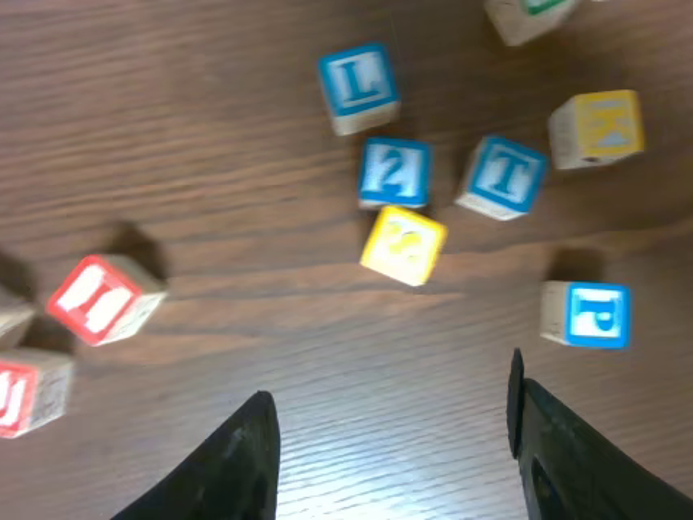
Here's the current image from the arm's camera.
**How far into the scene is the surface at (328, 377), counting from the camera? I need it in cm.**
That's 24.4cm.

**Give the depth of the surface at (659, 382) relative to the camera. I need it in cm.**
The surface at (659, 382) sits about 23.8cm away.

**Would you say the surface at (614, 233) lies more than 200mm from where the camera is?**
yes

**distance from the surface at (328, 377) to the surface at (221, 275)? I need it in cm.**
Just about 7.6cm.

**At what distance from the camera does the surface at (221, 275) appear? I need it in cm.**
Roughly 24.8cm.

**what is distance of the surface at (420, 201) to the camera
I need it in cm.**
The camera is 21.5cm from the surface at (420, 201).

